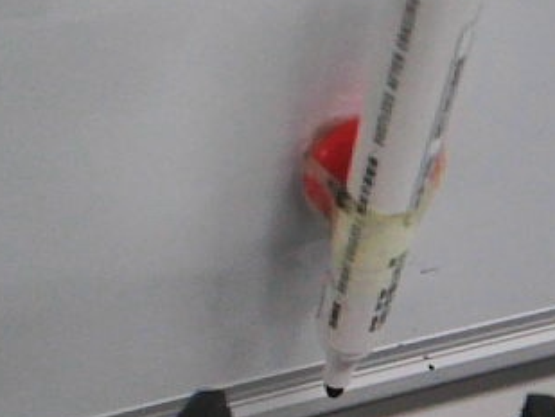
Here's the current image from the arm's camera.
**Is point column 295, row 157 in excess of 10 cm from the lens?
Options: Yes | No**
Yes

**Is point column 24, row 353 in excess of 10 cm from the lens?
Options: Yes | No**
Yes

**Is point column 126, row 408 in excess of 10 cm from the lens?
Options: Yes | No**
Yes

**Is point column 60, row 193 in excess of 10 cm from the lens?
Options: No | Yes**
Yes

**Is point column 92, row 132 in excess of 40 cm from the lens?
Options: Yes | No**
No

